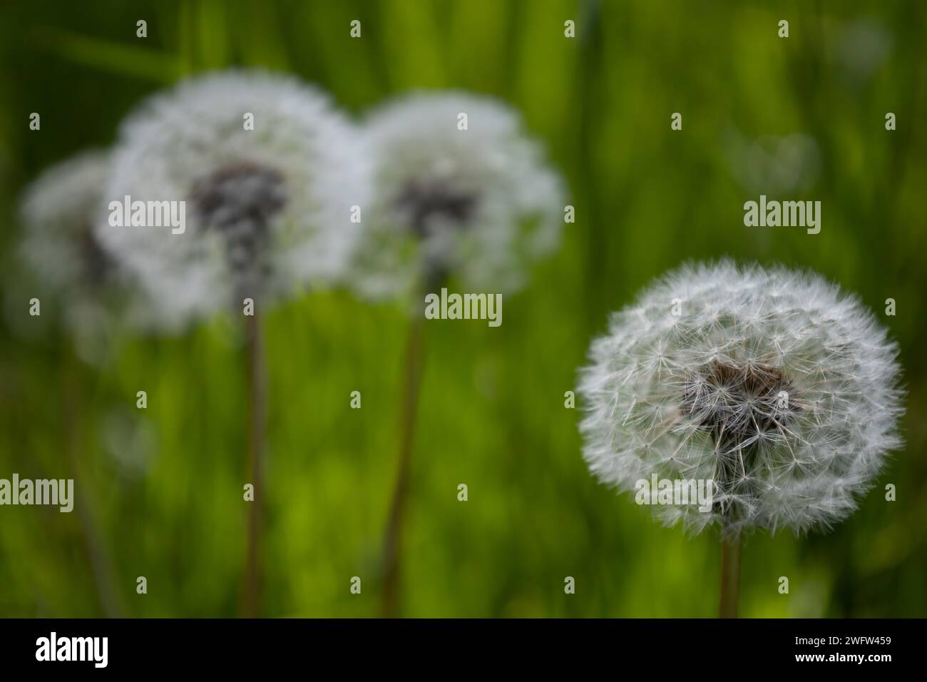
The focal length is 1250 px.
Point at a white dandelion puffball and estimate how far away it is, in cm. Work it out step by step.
Pixel: (744, 398)
Opposite edges: (582, 384), (899, 409)
Size in pixels = √((899 - 582)² + (409 - 384)²) = 318 px
Actual size ≈ 4.7 cm
Distance from the camera = focal length · actual size / size in pixels = 1250 · 4.7 / 318 = 18.5 cm
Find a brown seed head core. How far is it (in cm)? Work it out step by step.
Pixel: (241, 212)
Opposite edges: (237, 163), (249, 289)
Size in pixels = √((249 - 237)² + (289 - 163)²) = 127 px
Actual size ≈ 2.2 cm
Distance from the camera = focal length · actual size / size in pixels = 1250 · 2.2 / 127 = 21.7 cm
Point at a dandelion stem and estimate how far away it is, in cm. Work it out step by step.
Pixel: (255, 461)
Opposite edges: (252, 617), (255, 311)
Size in pixels = √((255 - 252)² + (617 - 311)²) = 306 px
Actual size ≈ 5.3 cm
Distance from the camera = focal length · actual size / size in pixels = 1250 · 5.3 / 306 = 21.7 cm
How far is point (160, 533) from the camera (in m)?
0.261
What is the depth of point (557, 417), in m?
0.267
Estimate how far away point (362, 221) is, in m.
0.243
